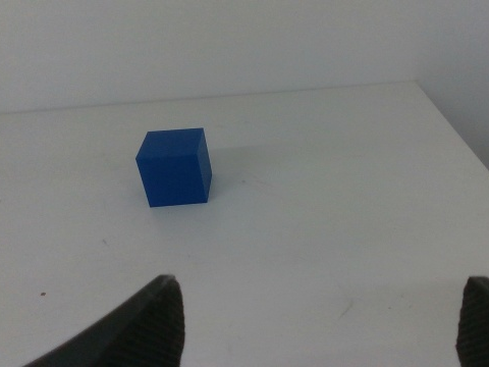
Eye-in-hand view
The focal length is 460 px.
> How wide is the small solid deep-blue cube at (172,159) where the fingers would close on it? (Unit: cm) Round it.
about 6 cm
> Checking: how far is the small solid deep-blue cube at (172,159) from my camera right now? (Unit: cm) Round it.
about 39 cm
